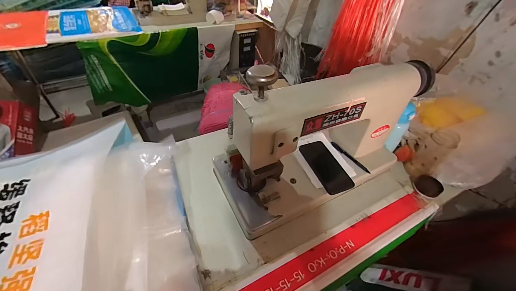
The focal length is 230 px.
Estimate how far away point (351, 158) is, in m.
0.66
